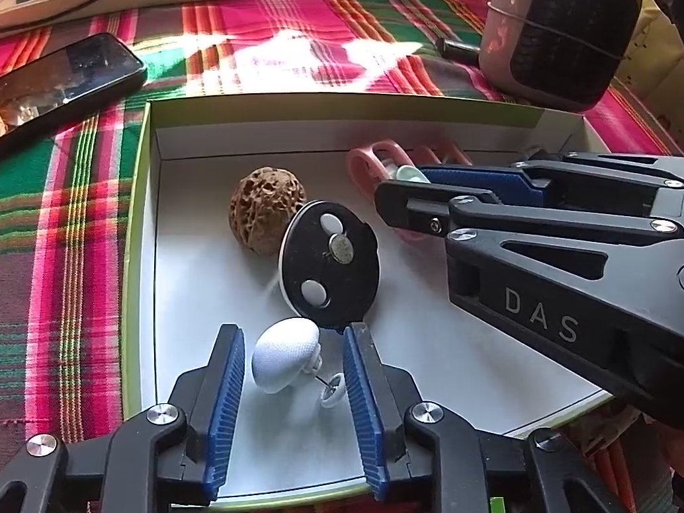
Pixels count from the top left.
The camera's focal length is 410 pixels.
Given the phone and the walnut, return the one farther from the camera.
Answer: the phone
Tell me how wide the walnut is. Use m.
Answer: 0.024 metres
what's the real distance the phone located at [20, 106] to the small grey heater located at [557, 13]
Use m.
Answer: 0.330 metres
